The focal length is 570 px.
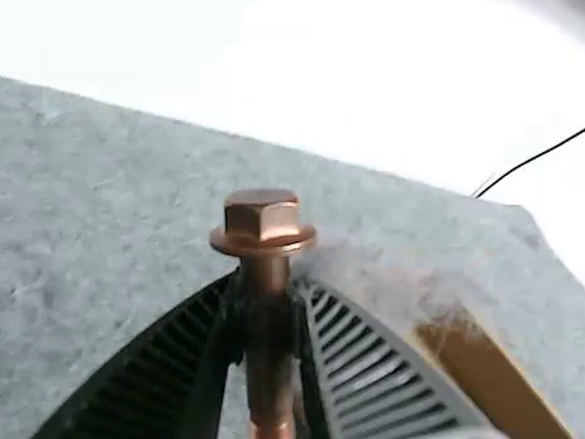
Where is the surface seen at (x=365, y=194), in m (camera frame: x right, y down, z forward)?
(0.068, -0.024, 0.536)

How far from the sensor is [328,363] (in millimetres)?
97

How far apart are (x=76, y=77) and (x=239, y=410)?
26.0 centimetres

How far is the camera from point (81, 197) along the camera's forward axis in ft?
1.12

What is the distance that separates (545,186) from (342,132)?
29.9 cm

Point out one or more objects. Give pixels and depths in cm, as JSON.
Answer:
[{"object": "copper bolt", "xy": [266, 284], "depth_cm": 11.4}]

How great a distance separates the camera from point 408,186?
60.1 cm

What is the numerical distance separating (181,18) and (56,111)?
0.11 m

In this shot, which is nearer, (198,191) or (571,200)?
(198,191)

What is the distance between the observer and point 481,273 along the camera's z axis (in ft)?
1.75

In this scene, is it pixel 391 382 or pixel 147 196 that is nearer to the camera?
pixel 391 382

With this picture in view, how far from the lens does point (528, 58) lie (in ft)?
1.78

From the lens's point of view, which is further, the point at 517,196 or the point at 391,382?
the point at 517,196

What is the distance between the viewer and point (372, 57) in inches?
18.92

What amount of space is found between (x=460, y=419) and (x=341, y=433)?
17mm

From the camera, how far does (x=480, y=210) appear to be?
25.60 inches

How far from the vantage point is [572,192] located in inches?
28.00

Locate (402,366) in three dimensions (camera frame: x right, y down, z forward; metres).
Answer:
(0.018, 0.024, 0.096)
